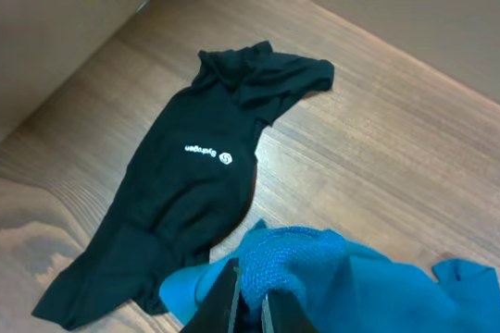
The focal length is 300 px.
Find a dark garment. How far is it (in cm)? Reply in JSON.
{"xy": [178, 207], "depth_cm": 42.4}
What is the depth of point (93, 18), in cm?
50.9
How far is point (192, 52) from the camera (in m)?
0.54
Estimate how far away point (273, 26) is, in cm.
55.3
